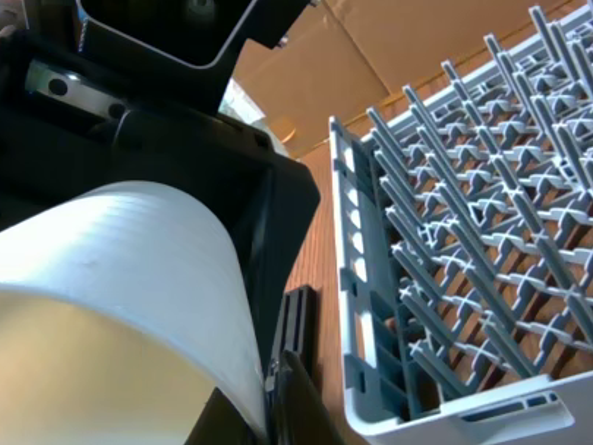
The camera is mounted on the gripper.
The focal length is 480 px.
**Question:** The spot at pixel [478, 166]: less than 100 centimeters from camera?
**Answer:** yes

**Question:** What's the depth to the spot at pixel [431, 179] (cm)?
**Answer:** about 60.2 centimeters

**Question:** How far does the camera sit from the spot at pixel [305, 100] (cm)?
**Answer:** about 81.5 centimeters

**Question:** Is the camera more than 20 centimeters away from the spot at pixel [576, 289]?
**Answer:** yes

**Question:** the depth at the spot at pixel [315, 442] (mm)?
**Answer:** about 61 millimeters

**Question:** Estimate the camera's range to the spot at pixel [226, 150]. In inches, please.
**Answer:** about 6.2 inches

